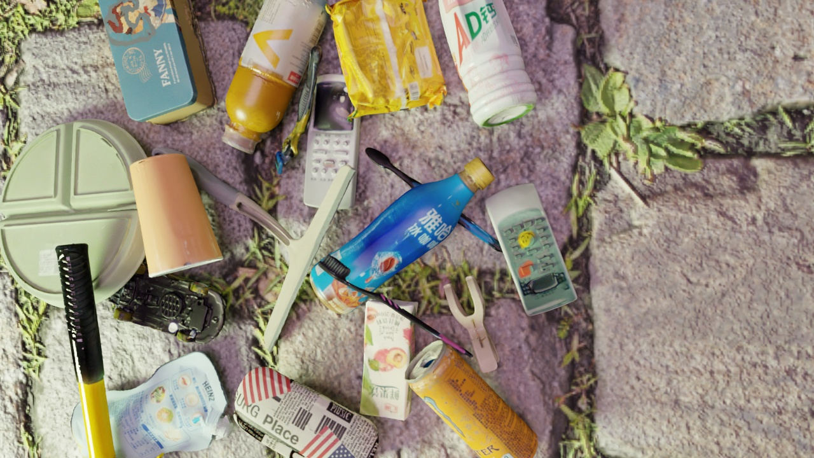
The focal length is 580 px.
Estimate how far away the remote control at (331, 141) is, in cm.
65.3
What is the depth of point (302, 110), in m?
0.630
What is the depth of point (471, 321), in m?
0.600
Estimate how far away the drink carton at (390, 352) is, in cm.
63.1
